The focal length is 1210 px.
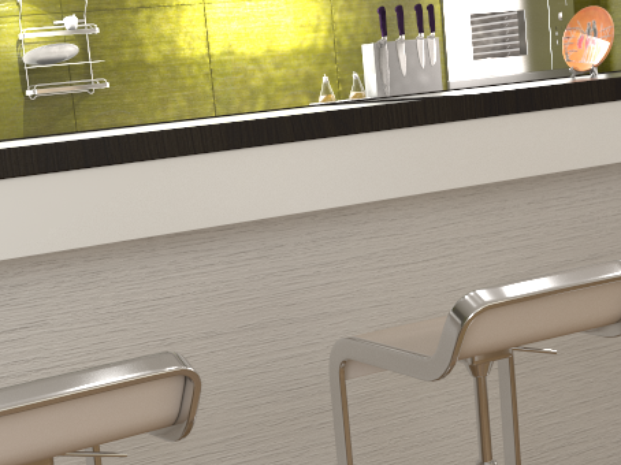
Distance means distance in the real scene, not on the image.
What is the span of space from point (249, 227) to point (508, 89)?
0.74 metres

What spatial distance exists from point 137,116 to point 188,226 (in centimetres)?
194

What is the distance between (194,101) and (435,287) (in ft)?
5.54

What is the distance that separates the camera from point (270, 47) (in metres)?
4.42

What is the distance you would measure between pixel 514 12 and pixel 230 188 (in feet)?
9.48

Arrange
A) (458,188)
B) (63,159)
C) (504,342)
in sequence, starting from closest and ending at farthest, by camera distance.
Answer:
1. (504,342)
2. (63,159)
3. (458,188)

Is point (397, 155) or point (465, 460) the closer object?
point (397, 155)

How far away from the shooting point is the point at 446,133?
2603 millimetres

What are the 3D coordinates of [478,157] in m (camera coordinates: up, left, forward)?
(0.16, -0.36, 2.65)

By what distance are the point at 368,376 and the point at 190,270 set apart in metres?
0.52

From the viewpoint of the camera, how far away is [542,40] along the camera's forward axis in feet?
16.5

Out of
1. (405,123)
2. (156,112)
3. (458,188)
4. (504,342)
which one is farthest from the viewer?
(156,112)

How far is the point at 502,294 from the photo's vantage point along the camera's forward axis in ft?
6.16

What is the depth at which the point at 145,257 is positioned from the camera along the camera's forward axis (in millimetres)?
2494

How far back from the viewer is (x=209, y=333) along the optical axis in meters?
2.58

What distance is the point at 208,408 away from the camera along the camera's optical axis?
8.49ft

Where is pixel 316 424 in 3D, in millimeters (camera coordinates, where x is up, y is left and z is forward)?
(-434, -14, 2726)

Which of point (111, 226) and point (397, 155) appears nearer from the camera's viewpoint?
point (111, 226)

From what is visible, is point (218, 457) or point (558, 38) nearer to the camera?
point (218, 457)

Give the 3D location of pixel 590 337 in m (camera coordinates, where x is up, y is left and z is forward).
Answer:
(-0.27, -0.71, 3.12)

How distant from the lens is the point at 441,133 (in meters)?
2.60

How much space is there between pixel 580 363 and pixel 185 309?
3.68 feet

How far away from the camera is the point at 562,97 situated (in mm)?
2751
